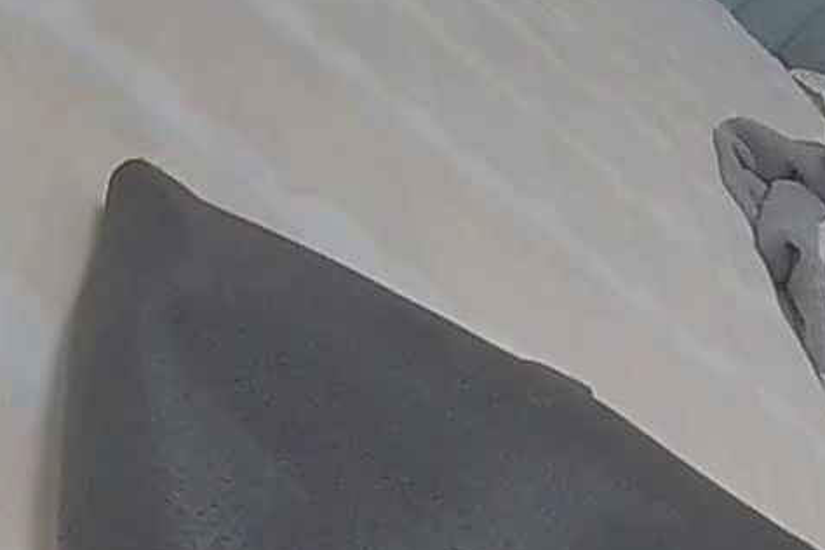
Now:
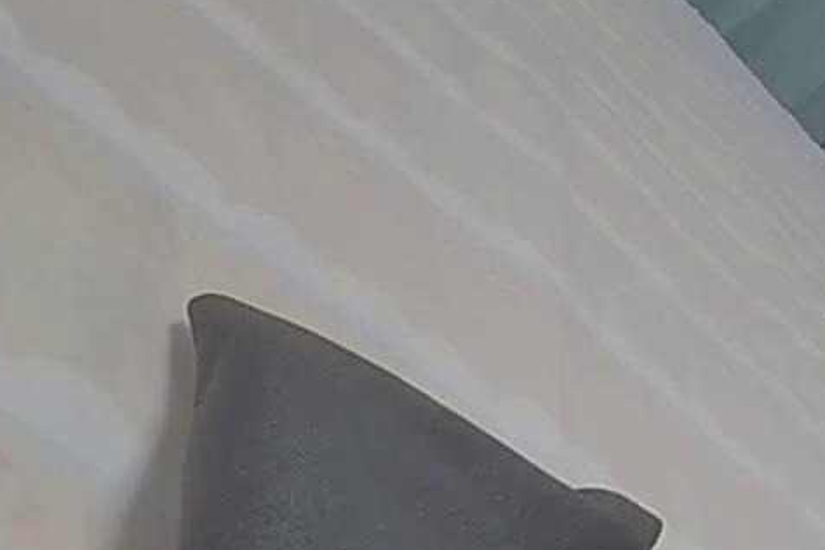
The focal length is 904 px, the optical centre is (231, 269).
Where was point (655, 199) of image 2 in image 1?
out of view
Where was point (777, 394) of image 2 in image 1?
[577, 148]
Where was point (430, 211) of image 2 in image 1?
out of view
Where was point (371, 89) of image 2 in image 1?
out of view
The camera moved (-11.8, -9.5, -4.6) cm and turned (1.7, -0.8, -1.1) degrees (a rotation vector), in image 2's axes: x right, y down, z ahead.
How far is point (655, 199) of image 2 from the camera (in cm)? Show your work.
Match in image 1: out of view, so can't triangulate
Estimated depth ≈ 43.4 cm
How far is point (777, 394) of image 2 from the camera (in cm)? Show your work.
Match in image 1: (577, 148)
Lens distortion: too large to triangulate
Estimated depth ≈ 39.1 cm
